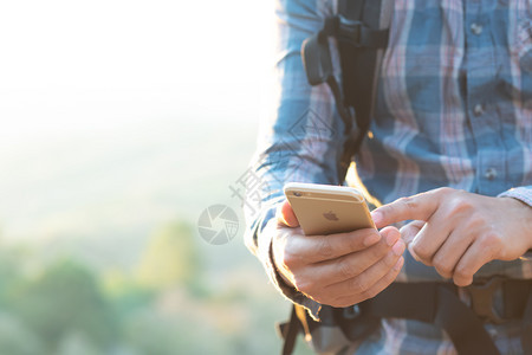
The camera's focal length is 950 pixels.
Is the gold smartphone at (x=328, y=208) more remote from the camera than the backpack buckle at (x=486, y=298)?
No
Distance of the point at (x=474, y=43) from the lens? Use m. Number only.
0.963
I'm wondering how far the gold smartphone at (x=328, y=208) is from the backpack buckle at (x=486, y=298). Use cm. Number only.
24.2
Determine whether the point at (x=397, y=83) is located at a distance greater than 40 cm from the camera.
Yes
